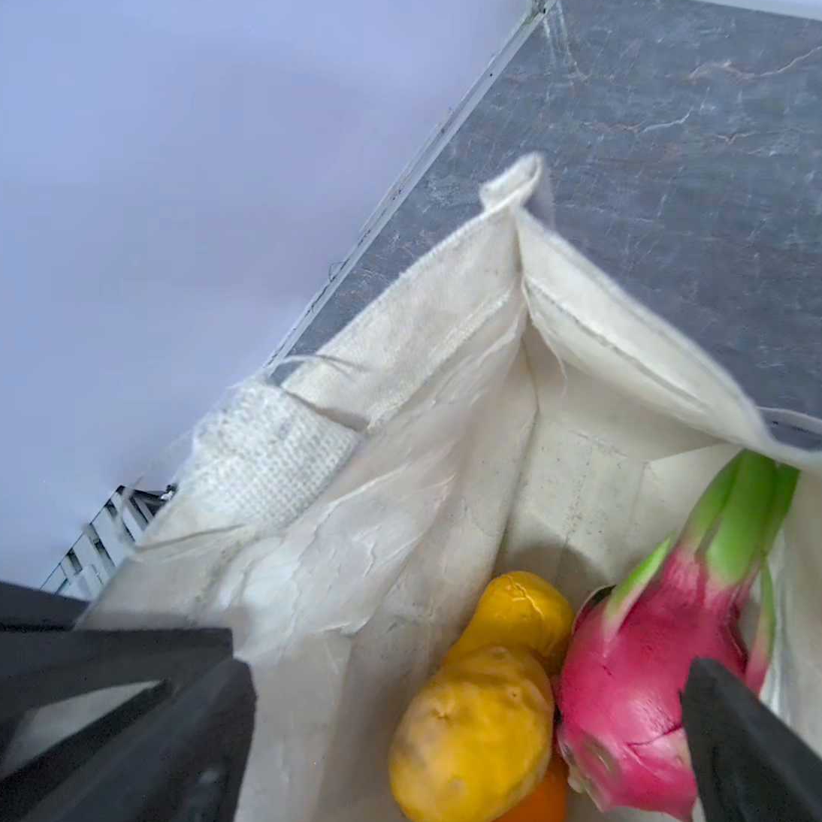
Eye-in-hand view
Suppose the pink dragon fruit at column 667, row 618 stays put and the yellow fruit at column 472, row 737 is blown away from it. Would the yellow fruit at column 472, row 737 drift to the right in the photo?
no

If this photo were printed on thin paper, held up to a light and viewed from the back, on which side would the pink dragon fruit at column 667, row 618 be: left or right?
left

